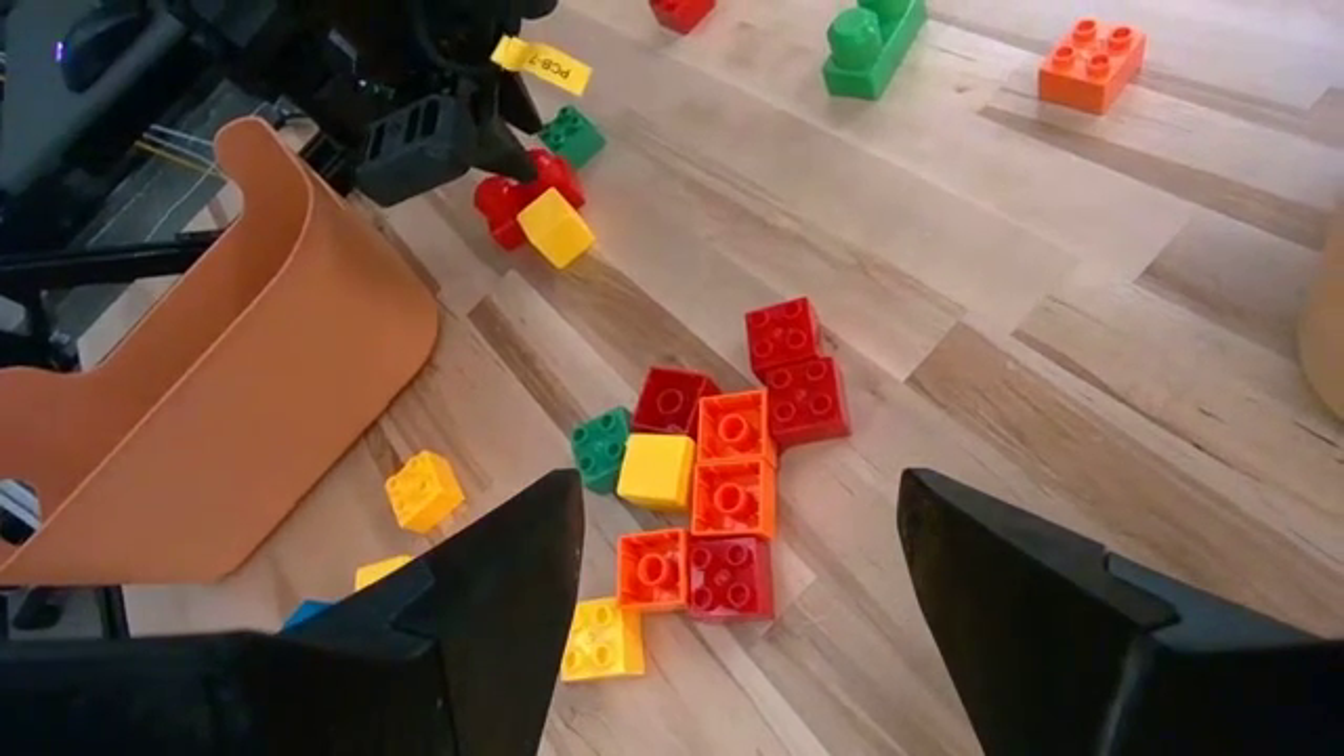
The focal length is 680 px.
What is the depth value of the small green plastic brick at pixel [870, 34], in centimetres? About 35.1 centimetres
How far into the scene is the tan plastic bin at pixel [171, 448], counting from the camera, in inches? About 13.6 inches
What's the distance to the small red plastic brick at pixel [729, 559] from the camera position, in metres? About 0.283 metres
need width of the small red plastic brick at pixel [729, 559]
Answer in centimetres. About 3.4 centimetres
